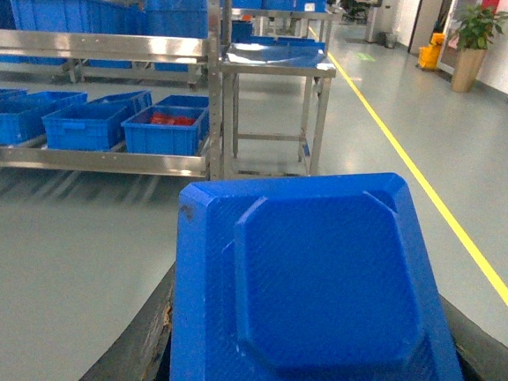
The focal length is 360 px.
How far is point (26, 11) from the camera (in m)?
1.481
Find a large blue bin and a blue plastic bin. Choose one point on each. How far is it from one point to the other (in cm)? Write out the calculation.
Large blue bin: at (306, 280), depth ≈ 6.4 cm
Blue plastic bin: at (147, 138), depth ≈ 170.2 cm
Offset across the image ≈ 55.0 cm
Depth offset = 170.2 − 6.4 = 163.8 cm
Total distance = √(offset across the image² + depth offset²) = √(55.0² + 163.8²) = 172.8 cm
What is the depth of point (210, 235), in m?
0.065
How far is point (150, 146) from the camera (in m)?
1.723
